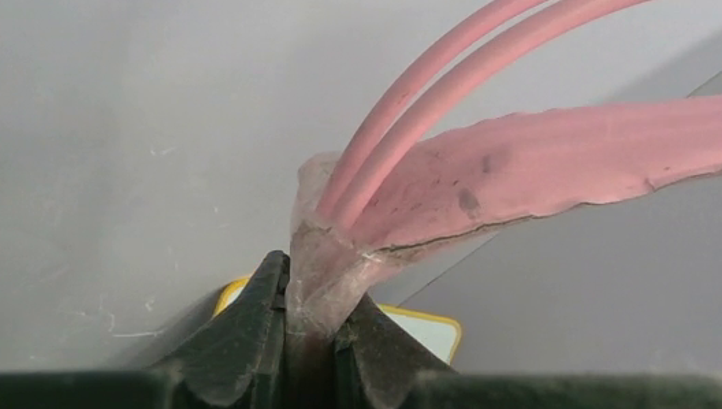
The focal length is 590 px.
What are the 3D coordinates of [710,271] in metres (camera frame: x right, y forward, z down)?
(0.393, 0.691, 0.075)

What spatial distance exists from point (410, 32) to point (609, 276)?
0.516 metres

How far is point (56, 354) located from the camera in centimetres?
52.2

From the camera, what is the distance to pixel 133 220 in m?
0.400

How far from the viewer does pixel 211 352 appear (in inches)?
3.32

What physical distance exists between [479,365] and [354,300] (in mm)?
799

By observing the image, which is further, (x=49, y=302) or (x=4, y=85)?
(x=49, y=302)

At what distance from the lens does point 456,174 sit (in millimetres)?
106

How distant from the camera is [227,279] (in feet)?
1.815

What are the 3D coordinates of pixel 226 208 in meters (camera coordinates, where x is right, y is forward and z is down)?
(-0.102, 0.442, 0.003)

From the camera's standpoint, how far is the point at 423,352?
3.43 inches

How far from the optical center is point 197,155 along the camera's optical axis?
37.5 cm

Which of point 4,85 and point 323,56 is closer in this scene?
point 4,85

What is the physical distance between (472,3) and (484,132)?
11.49 inches

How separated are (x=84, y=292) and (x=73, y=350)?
11.4 centimetres

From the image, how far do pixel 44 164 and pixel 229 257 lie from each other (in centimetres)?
21.9

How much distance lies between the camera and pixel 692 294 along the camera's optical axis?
701 mm

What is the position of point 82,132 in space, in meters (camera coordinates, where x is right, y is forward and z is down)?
(-0.152, 0.312, -0.040)

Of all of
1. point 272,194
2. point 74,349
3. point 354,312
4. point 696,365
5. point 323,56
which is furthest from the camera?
point 696,365

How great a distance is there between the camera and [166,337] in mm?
603

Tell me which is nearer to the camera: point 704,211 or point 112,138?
point 112,138

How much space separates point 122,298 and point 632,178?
46.6 cm

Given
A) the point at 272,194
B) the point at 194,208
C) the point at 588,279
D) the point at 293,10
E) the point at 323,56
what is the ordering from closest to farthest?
the point at 293,10, the point at 323,56, the point at 194,208, the point at 272,194, the point at 588,279
